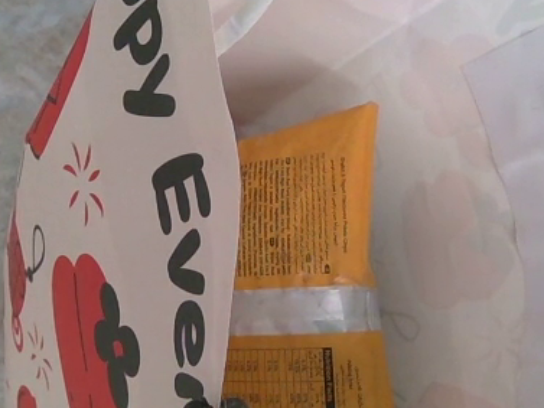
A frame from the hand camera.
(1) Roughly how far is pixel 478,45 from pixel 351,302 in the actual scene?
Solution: 4 inches
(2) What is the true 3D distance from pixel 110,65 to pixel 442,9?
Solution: 5 inches
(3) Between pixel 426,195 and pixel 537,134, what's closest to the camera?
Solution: pixel 537,134
